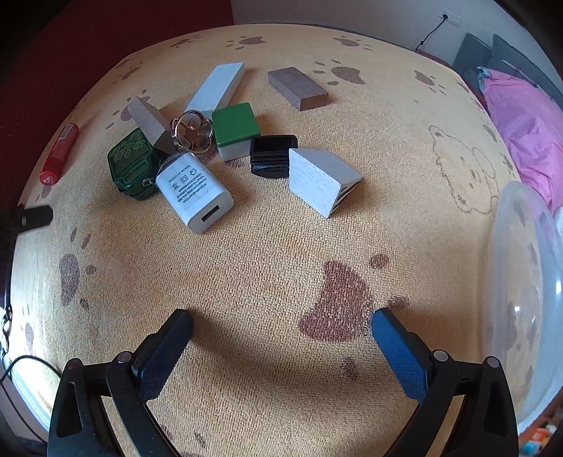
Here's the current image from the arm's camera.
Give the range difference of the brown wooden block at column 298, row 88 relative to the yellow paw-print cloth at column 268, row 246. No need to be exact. Approximately 4 cm
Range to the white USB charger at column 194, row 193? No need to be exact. Approximately 11 cm
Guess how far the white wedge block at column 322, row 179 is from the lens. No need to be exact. Approximately 9 cm
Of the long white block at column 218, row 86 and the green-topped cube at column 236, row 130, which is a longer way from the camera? The long white block
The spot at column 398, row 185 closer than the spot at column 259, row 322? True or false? False
